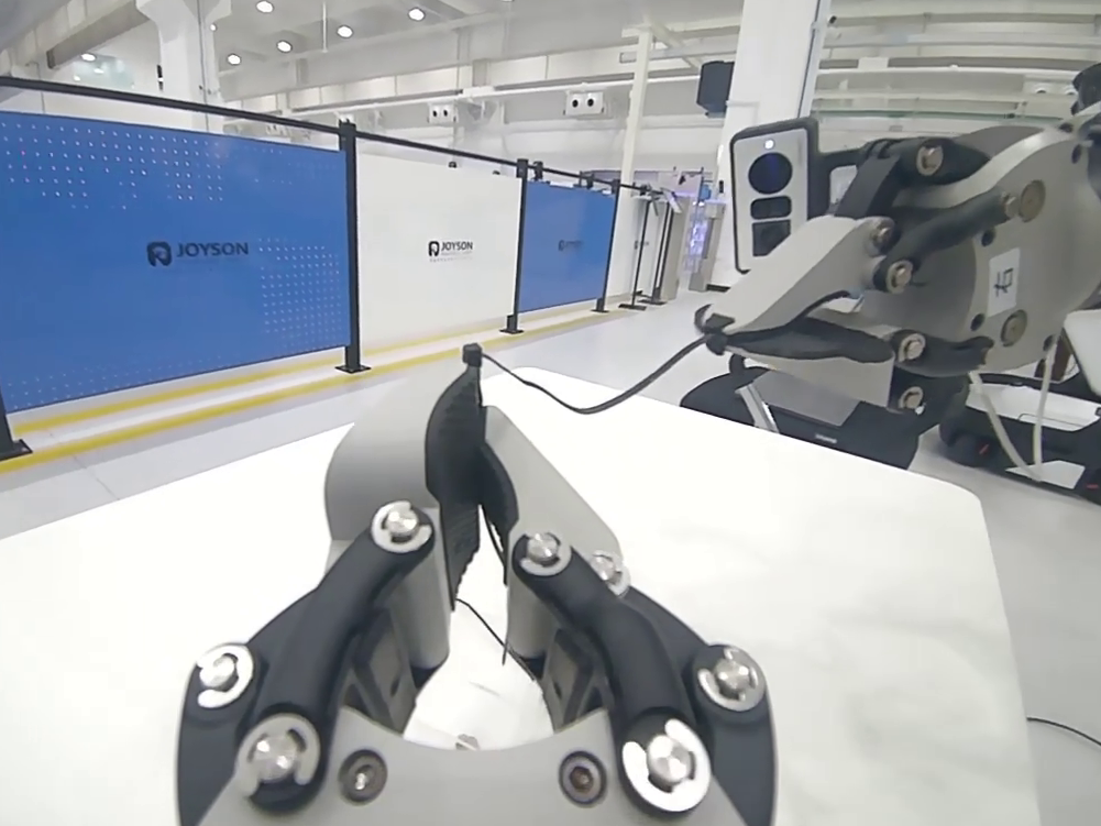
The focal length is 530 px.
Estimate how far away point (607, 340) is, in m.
3.627
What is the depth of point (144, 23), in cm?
617.2
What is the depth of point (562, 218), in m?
3.739
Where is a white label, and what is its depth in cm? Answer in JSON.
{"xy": [1004, 268], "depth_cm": 18.1}
